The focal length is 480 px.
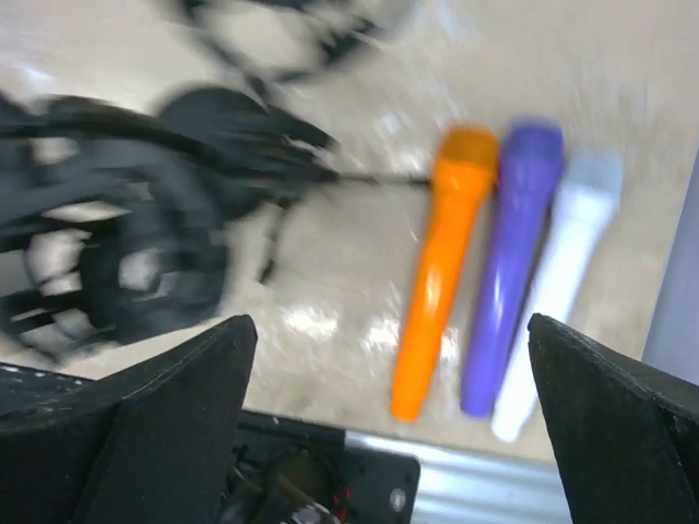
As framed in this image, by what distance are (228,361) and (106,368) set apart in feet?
1.14

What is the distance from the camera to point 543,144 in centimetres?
32.8

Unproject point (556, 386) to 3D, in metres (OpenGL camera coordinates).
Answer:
(0.052, -0.032, -0.115)

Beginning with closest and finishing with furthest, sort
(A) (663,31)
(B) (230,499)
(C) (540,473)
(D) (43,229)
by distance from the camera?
(D) (43,229) → (B) (230,499) → (A) (663,31) → (C) (540,473)

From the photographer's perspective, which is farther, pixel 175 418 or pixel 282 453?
pixel 282 453

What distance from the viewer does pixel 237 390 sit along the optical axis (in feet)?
0.44

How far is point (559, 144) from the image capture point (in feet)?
1.09

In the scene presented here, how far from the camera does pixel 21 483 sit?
62 millimetres

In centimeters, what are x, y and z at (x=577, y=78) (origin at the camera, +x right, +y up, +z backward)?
(18.1, 14.6, -36.2)

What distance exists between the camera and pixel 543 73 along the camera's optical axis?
36.4cm

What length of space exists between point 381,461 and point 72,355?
26.8 centimetres

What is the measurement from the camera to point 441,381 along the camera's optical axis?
1.308 feet

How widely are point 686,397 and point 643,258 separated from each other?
13.81 inches

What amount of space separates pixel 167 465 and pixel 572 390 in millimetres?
89

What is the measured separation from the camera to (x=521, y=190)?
336 mm

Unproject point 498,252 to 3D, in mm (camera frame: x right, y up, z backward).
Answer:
(114, 7, -354)

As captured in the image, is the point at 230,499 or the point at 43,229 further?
the point at 230,499

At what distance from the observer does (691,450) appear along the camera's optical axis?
0.06m

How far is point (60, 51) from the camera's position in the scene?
0.40 metres

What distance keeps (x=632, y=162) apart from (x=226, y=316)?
358mm

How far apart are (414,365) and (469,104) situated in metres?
0.21

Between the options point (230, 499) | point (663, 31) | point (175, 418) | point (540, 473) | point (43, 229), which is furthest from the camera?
point (540, 473)

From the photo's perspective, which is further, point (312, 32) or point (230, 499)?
point (312, 32)
